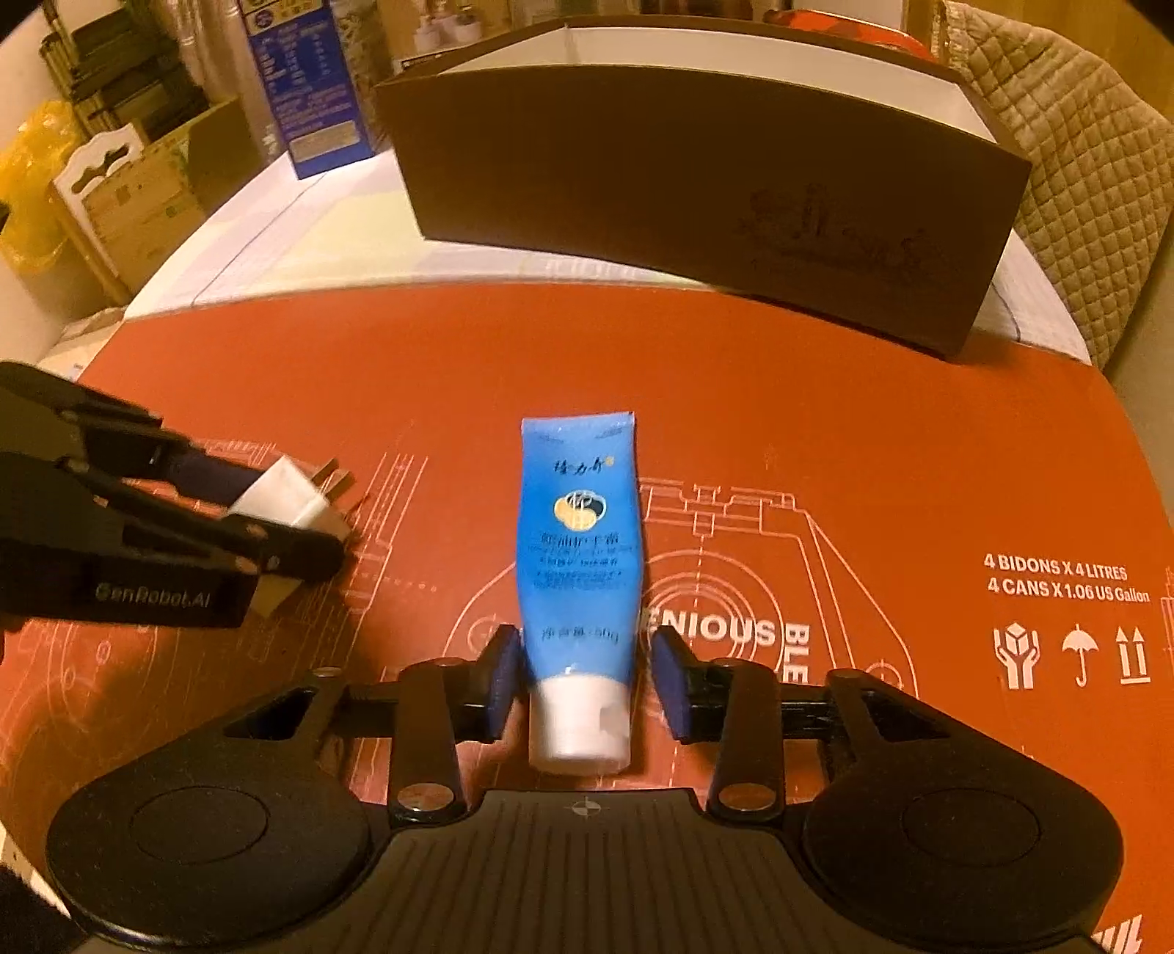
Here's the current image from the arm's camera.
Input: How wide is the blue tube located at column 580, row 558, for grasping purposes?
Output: roughly 3.4cm
